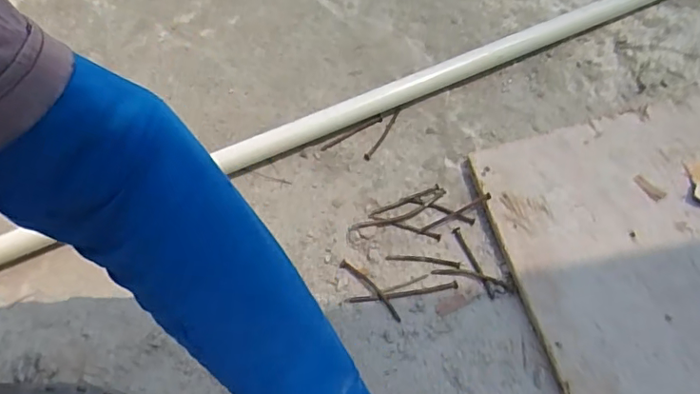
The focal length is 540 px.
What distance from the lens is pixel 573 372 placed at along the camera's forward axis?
434 mm

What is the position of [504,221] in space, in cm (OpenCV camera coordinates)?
(14.5, 2.3, 50.2)

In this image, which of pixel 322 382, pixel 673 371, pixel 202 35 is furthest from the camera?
pixel 202 35

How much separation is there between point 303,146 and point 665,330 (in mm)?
373

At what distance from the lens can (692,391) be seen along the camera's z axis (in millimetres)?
422

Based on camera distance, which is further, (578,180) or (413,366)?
(578,180)

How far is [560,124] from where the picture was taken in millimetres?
582

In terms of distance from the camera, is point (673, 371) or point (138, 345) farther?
point (138, 345)

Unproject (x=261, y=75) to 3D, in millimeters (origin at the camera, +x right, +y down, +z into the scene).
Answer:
(-103, -140, 619)

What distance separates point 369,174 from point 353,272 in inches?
4.33

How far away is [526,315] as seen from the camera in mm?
475

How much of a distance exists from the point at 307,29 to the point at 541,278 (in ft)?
1.347

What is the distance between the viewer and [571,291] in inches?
18.26

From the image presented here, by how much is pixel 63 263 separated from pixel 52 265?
11 mm

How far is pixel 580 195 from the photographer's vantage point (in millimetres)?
511

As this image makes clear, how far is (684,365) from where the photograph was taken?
432mm

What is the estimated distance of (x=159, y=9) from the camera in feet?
2.207

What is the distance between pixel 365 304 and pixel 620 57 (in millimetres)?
409

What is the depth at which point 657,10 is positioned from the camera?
0.644 meters

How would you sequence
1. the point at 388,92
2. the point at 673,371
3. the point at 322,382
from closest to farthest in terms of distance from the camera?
the point at 322,382 → the point at 673,371 → the point at 388,92

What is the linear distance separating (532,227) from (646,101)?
206 millimetres

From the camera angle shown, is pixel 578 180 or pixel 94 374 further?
pixel 578 180

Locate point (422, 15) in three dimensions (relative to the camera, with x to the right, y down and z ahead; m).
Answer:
(0.092, -0.229, 0.678)
